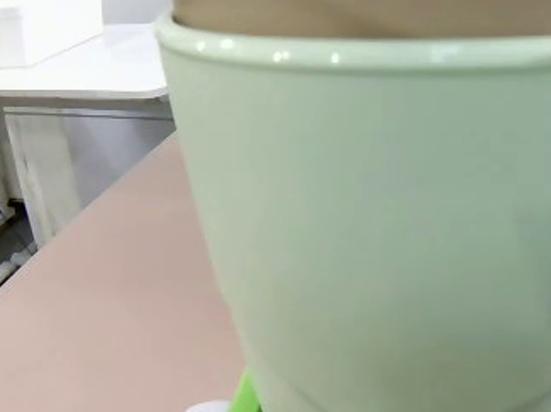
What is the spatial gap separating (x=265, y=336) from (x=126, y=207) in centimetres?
59.3

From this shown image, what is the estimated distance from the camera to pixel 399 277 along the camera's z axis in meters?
0.065

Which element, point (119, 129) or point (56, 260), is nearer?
point (56, 260)

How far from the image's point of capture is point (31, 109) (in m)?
1.259

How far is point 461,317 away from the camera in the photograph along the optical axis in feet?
0.217

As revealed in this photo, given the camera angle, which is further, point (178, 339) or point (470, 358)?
point (178, 339)

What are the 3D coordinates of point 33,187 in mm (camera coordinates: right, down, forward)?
(-920, -56, 2215)

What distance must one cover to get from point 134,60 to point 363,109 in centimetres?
130.6

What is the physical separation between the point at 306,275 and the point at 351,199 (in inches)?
0.51

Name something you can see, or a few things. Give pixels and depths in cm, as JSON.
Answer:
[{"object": "basket", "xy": [26, 22], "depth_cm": 127.6}]

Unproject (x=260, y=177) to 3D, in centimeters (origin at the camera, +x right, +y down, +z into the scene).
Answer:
(-0.2, -0.3, 6.6)

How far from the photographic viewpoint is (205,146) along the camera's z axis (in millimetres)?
71

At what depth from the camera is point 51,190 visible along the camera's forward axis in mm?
2170

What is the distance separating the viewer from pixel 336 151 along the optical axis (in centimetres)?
5.9

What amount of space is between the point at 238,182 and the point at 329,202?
12 mm

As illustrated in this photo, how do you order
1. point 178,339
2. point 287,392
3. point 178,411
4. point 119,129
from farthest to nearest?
point 119,129
point 178,339
point 178,411
point 287,392

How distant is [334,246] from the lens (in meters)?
0.066

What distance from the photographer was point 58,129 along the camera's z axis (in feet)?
6.597
